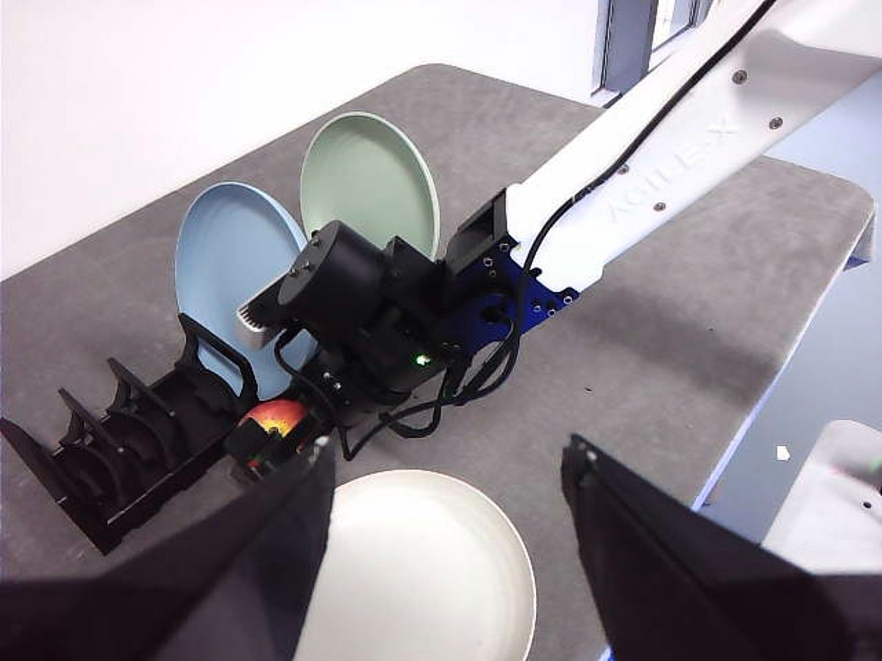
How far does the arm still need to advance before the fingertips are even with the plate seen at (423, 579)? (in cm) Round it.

26

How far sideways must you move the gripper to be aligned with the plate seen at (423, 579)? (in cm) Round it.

2 to the left

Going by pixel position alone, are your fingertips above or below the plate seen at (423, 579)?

above

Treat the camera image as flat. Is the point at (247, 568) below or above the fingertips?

below

